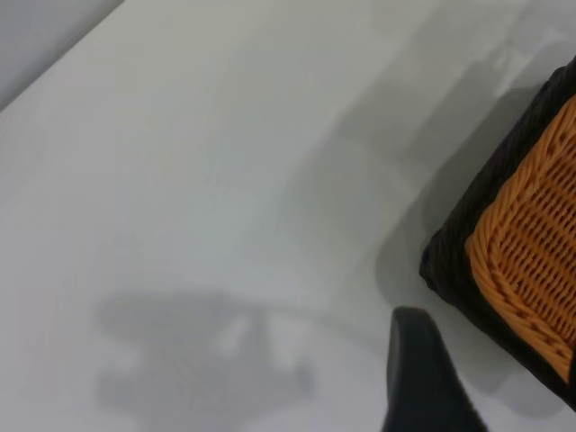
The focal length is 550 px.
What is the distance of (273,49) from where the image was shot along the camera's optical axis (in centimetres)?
48.9

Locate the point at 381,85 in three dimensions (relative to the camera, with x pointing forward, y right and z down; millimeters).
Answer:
(498, 78, -124)

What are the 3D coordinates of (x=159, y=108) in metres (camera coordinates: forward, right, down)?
(0.466, -0.113, -0.096)

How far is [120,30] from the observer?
1.542 feet

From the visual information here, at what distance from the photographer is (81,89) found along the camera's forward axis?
18.02 inches

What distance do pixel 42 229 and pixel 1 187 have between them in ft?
0.152

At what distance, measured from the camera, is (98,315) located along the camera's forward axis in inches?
17.10

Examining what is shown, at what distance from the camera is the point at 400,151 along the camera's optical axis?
1.610 feet

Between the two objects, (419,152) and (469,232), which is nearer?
(469,232)

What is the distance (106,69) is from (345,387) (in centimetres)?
33.0

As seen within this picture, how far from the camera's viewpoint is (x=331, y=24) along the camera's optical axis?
500 millimetres

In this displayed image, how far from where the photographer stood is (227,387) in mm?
441

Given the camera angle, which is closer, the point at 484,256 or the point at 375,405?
the point at 484,256

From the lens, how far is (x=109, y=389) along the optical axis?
16.87 inches

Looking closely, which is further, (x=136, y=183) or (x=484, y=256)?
(x=136, y=183)

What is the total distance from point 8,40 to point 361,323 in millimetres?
349

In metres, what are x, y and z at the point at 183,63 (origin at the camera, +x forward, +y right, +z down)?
(0.475, -0.095, -0.137)

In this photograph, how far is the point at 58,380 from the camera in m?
0.424

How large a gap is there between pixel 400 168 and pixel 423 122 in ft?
0.161

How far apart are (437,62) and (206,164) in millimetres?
232

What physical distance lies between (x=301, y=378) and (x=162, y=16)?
1.077 ft
